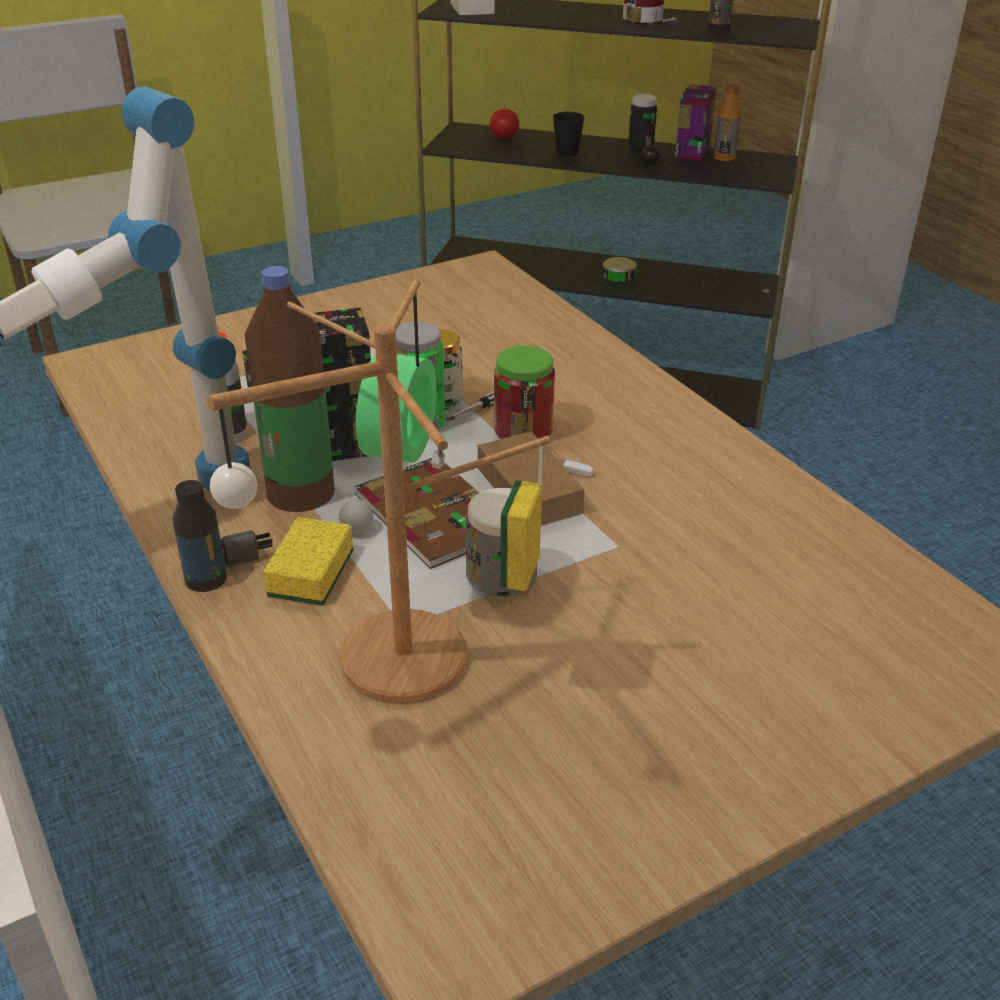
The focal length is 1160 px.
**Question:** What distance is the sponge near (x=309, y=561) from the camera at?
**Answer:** Somewhere near 1.33 m.

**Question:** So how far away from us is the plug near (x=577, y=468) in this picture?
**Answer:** Roughly 1.54 m.

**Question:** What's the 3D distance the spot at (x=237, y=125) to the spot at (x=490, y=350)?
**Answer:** My estimate is 2.15 m.

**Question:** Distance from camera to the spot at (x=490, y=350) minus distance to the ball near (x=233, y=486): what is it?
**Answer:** The spot at (x=490, y=350) is farther by 0.84 m.

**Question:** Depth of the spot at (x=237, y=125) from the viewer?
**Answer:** It's roughly 3.59 m from the lens.

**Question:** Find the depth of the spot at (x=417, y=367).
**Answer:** 1.14 m.

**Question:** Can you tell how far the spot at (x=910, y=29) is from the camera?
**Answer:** The spot at (x=910, y=29) sits about 2.83 m away.

